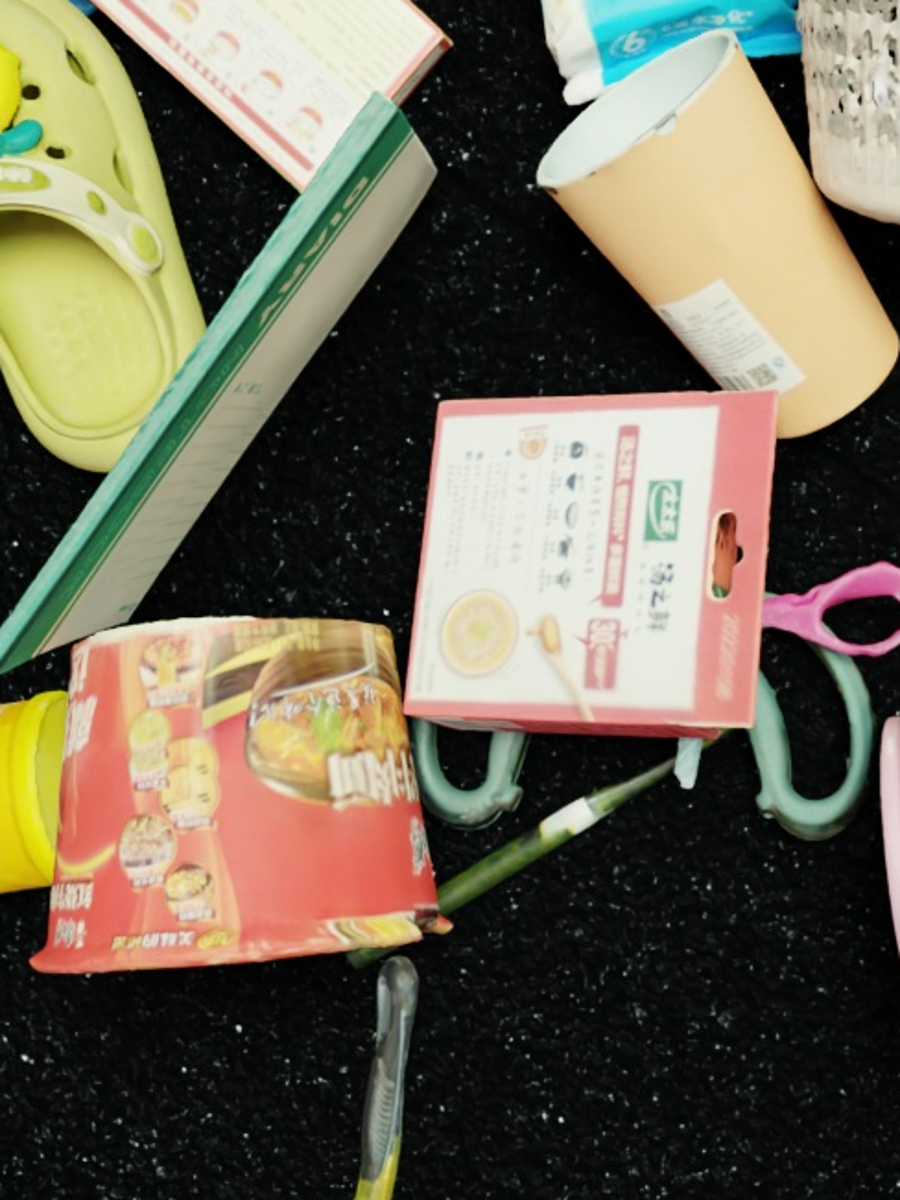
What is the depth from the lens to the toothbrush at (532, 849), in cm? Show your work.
Opposite edges: (349, 963), (670, 758)
True size across the view ≈ 14.1 cm
Size in the image = √((670 - 349)² + (963 - 758)²) = 381 px
Focal length ≈ 1690 px
Distance = focal length · true size / size in the image = 1690 · 14.1 / 381 = 62.5 cm
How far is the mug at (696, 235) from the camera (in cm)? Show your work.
Opposite edges: (618, 80), (814, 433)
True size across the view ≈ 13.6 cm
Size in the image = √((814 - 618)² + (433 - 80)²) = 404 px
Distance = focal length · true size / size in the image = 1690 · 13.6 / 404 = 56.9 cm
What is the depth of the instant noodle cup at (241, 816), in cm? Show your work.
Opposite edges: (47, 922), (448, 922)
True size across the view ≈ 13.7 cm
Size in the image = 448 - 47 = 401 px
Distance = focal length · true size / size in the image = 1690 · 13.7 / 401 = 57.7 cm
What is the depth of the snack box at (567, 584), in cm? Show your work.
Opposite edges: (420, 563), (768, 563)
True size across the view ≈ 11.8 cm
Size in the image = 768 - 420 = 348 px
Distance = focal length · true size / size in the image = 1690 · 11.8 / 348 = 57.3 cm
